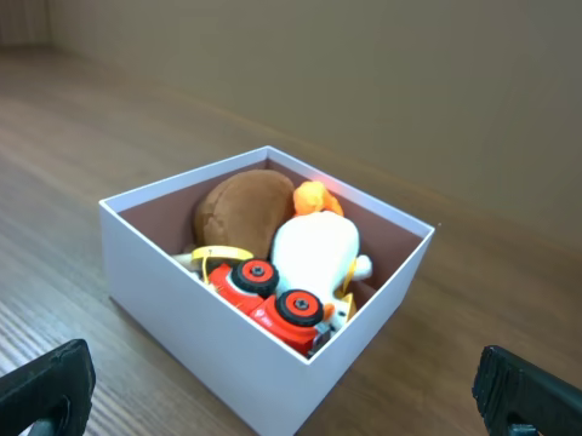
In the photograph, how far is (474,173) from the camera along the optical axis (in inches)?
22.77

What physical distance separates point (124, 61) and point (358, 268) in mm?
774

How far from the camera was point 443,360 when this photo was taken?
33.4 centimetres

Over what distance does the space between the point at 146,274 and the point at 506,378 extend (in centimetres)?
23.4

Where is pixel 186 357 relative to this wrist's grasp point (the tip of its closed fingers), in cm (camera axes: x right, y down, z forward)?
(-7.4, 6.4, 18.2)

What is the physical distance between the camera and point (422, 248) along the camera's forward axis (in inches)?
12.55

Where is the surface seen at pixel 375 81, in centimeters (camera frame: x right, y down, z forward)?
(12.9, -20.9, 60.0)

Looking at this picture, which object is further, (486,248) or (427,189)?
(427,189)

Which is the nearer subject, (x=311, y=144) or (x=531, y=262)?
(x=531, y=262)

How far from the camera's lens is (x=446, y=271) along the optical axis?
442 mm

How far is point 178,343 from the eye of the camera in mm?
275

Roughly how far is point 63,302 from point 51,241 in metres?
0.083

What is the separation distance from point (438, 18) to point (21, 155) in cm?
57.0

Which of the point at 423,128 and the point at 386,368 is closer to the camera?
the point at 386,368

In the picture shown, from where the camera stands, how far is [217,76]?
0.746 metres

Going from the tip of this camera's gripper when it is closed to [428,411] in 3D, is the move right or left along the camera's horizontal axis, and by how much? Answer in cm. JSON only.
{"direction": "right", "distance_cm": 10.2}

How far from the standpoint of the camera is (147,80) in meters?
0.830

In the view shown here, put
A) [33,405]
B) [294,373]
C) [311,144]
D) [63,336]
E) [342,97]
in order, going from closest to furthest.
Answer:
[33,405] → [294,373] → [63,336] → [342,97] → [311,144]

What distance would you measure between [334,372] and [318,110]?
49.6cm

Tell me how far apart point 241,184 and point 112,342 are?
0.162 m

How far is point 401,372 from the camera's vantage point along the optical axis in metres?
0.316

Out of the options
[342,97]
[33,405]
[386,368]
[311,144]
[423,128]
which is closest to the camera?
[33,405]

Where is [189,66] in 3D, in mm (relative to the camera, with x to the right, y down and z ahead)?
(-199, -299, 769)

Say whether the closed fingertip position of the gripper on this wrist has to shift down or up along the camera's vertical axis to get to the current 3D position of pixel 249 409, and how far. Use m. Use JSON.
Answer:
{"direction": "down", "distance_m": 0.087}

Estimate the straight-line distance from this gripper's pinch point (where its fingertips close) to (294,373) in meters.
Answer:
0.117

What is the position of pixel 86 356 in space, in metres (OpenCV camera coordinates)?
(-0.047, 0.032, 0.091)

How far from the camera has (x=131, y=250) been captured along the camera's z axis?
26.7 cm
